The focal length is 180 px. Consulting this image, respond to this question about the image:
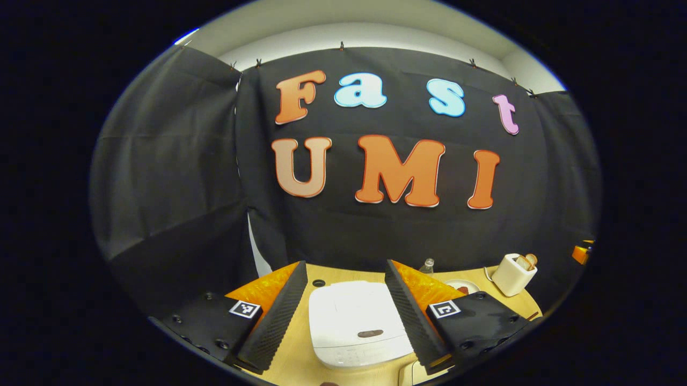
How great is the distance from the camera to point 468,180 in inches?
23.04

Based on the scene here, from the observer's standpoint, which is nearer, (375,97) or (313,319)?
(313,319)

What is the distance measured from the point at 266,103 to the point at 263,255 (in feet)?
3.255

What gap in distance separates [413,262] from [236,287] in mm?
966

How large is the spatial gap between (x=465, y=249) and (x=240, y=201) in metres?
1.183

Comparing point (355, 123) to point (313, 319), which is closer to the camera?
point (313, 319)

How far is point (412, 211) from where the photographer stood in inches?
25.91

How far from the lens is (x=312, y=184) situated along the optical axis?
2.389 ft

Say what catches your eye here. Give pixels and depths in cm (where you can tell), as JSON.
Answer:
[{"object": "white toaster", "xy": [513, 274]}, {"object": "clear bottle", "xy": [426, 266]}, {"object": "table", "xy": [292, 364]}, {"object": "small plate", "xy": [462, 283], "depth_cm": 52.0}, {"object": "rice cooker", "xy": [357, 325]}]

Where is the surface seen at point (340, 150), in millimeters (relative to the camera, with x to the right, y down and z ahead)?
(-9, -195, 662)

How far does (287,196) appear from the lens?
0.785 metres

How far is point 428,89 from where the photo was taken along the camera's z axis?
529 mm

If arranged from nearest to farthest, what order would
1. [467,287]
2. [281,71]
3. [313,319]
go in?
[313,319], [467,287], [281,71]

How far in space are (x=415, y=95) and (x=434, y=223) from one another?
0.622 meters

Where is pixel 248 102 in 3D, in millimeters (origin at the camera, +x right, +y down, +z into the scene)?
(-510, -560, 695)

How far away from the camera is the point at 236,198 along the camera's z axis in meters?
0.760

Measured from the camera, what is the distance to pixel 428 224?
0.657m

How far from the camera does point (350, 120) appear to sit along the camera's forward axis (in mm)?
629
